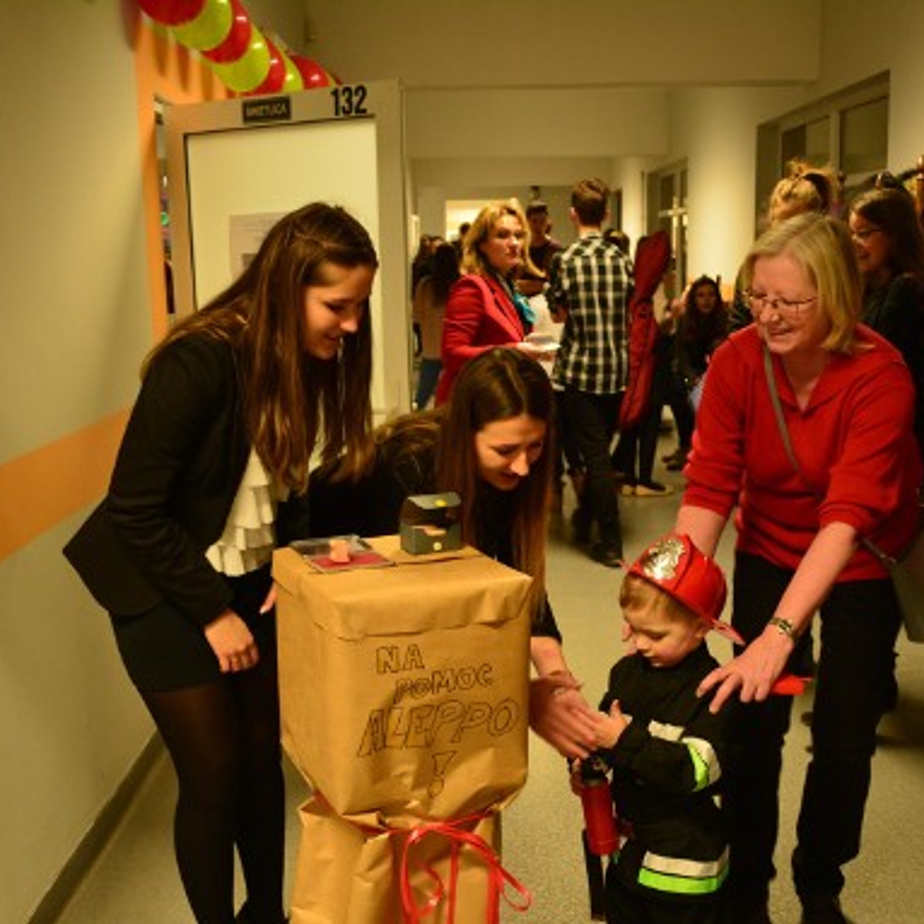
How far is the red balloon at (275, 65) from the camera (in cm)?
388.7
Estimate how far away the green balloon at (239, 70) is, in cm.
358.0
